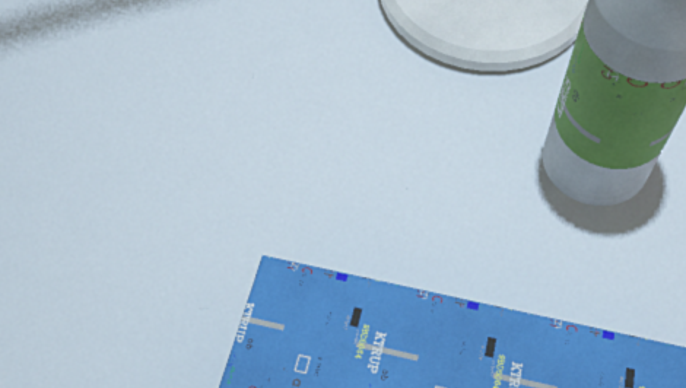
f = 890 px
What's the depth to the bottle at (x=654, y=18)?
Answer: 35.6 centimetres
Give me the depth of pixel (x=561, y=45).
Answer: 52.2 centimetres
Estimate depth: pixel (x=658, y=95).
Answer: 39.2 centimetres
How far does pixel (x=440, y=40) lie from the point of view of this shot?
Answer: 52.0 centimetres
